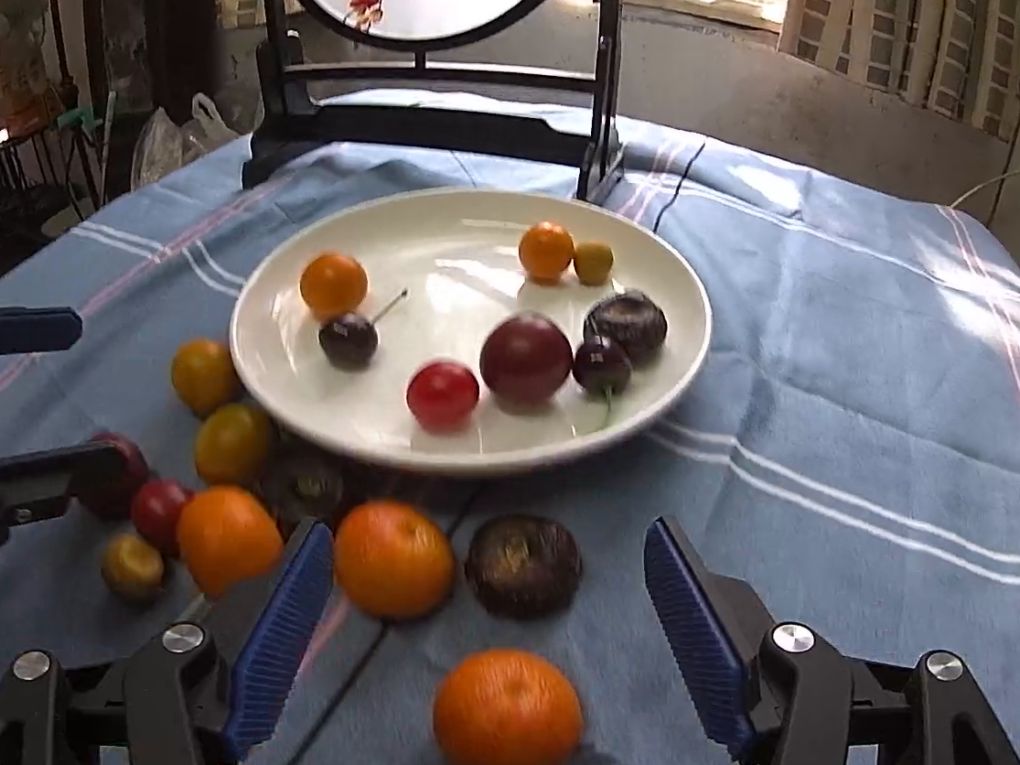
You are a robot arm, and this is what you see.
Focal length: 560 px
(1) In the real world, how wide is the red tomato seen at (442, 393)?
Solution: Roughly 3.0 centimetres
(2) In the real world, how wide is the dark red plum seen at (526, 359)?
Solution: Roughly 4.1 centimetres
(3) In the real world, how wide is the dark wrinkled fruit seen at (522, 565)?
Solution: Roughly 4.1 centimetres
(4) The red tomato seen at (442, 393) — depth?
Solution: Roughly 23.6 centimetres
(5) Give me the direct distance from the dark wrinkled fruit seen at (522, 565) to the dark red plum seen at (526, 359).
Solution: Roughly 9.1 centimetres
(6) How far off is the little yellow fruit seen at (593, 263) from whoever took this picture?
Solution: Roughly 33.4 centimetres
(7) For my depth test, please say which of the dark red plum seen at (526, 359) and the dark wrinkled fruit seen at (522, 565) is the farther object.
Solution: The dark red plum
